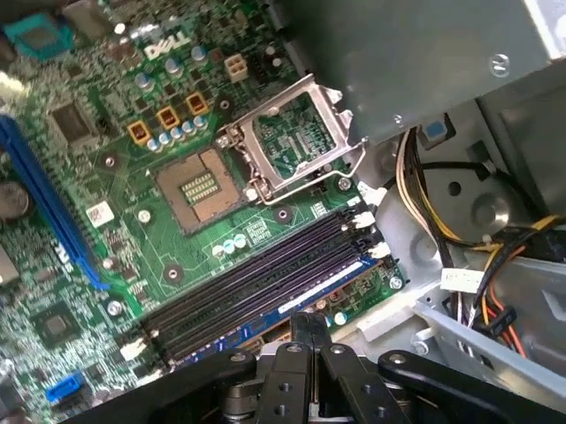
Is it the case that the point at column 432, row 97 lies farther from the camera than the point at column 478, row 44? Yes
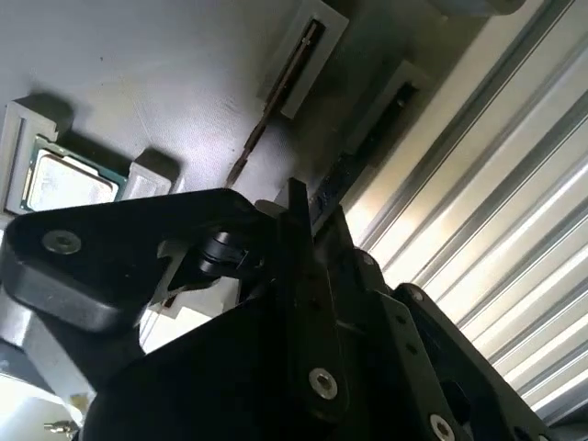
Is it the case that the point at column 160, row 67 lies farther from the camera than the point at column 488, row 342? No
